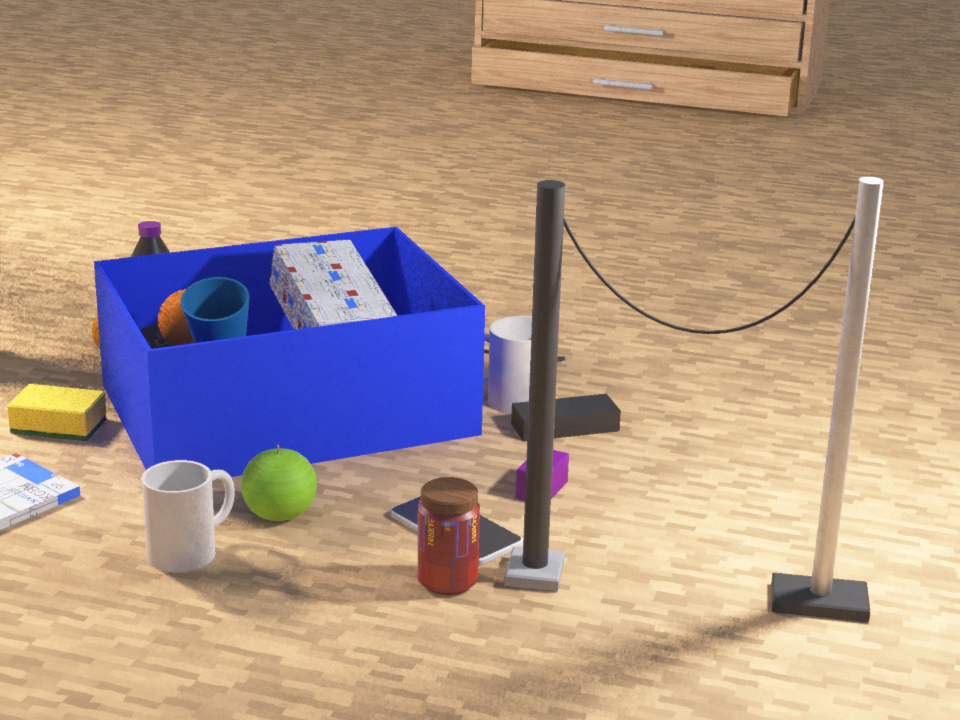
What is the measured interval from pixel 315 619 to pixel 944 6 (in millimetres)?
3399

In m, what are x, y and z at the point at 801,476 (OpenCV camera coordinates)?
(0.376, 0.136, 1.934)

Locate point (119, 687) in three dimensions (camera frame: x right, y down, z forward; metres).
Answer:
(-0.331, 0.301, 1.518)

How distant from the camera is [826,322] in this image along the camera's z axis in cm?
237.4

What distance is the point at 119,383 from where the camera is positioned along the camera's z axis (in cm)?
199.7

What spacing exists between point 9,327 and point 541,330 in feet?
3.256

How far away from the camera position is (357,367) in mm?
1909

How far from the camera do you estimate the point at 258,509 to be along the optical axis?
1779mm

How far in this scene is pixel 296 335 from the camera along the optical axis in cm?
186.3

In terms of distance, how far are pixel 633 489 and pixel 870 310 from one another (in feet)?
2.277

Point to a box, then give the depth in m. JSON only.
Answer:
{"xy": [325, 284], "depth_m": 1.995}

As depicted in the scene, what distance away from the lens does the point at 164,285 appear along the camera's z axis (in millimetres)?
2094

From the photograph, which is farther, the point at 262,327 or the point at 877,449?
the point at 262,327

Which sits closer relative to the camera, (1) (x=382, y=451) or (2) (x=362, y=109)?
(1) (x=382, y=451)

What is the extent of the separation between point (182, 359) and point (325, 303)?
0.214m

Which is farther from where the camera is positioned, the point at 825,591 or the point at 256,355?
the point at 256,355

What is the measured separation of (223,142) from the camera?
313.2cm

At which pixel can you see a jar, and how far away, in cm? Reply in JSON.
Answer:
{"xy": [448, 535], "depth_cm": 164.3}

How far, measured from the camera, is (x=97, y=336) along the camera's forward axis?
2174 mm
